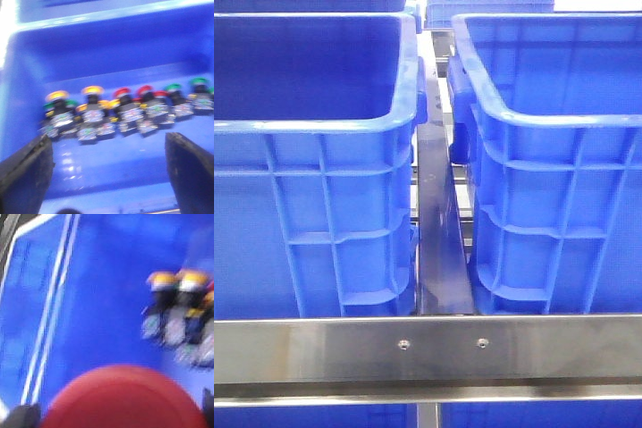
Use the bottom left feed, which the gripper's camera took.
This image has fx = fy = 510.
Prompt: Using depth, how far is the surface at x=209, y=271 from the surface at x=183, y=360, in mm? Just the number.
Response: 115

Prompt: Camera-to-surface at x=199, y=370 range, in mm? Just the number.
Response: 595

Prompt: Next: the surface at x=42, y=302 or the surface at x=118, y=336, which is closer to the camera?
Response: surface at x=118, y=336

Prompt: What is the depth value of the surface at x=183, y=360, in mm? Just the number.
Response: 585

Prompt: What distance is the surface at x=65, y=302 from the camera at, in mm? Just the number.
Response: 631

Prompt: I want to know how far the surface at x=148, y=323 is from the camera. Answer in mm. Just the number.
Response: 604

